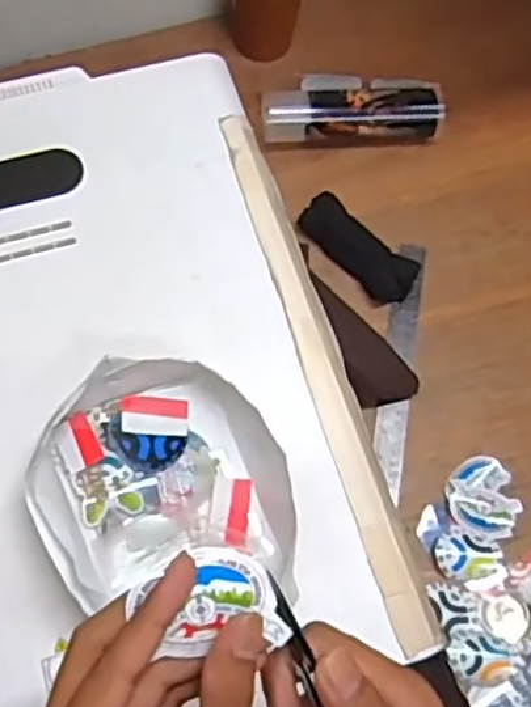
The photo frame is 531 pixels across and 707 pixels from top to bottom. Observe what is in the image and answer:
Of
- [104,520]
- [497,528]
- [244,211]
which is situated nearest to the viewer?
[104,520]

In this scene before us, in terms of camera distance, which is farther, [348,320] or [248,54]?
[248,54]

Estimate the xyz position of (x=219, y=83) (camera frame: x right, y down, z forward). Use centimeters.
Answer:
(-3.8, -22.3, 68.5)

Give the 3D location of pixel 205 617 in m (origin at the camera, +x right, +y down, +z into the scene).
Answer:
(-0.023, 0.103, 0.319)

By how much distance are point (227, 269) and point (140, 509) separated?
19.2 cm

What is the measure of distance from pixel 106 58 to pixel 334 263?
356 millimetres

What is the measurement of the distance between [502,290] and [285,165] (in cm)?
25.1

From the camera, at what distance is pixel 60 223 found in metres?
0.63

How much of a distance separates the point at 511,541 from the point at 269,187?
0.38 m

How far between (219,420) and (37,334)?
0.477 feet

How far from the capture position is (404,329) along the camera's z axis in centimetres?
80.9

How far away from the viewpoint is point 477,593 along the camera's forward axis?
0.72m

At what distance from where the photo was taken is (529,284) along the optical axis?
83.6 centimetres

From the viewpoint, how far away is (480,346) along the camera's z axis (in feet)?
2.66

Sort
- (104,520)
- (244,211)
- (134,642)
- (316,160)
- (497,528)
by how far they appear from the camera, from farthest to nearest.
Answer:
(316,160), (497,528), (244,211), (104,520), (134,642)

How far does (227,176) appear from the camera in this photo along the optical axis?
648mm

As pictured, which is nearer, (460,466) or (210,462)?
(210,462)

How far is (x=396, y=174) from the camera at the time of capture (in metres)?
0.87

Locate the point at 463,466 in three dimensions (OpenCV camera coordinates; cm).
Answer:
(18.0, 10.3, 76.3)

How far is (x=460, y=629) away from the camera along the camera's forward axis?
706 millimetres

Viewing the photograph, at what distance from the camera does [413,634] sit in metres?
0.55

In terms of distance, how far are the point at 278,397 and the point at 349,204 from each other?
0.31 m

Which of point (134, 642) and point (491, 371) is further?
point (491, 371)
